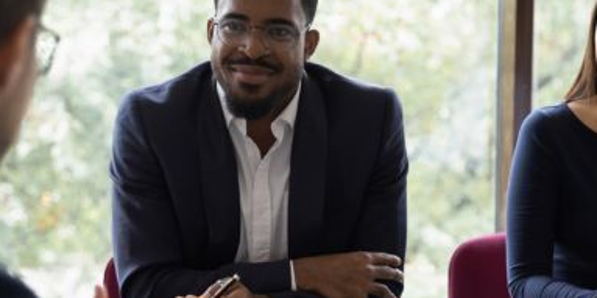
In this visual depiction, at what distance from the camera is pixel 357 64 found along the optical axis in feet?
14.6

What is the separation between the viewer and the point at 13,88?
4.18ft

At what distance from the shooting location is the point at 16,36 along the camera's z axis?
3.96 ft

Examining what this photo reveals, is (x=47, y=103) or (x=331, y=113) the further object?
(x=47, y=103)

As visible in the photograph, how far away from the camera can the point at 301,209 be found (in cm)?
296

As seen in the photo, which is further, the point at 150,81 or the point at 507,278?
the point at 150,81

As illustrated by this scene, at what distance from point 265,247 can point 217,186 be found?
188 mm

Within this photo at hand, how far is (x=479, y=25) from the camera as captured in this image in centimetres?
446

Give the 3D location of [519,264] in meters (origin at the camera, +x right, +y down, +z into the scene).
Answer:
(0.55, 0.29, 3.09)

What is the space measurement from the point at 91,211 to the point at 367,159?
5.17 feet

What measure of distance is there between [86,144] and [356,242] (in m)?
1.59

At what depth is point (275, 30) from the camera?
3038 millimetres

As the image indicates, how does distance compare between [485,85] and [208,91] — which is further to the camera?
[485,85]

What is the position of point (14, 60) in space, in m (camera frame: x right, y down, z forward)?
(-0.27, -0.09, 1.22)

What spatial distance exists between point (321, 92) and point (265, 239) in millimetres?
437

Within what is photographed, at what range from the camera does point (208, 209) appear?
2931 millimetres

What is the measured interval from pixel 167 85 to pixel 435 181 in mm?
1701

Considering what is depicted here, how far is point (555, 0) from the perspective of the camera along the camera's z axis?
175 inches

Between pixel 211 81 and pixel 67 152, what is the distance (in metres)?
1.33

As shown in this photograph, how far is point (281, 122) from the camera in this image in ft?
10.1

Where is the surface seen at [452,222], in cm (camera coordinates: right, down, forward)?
(57, 27, 459)
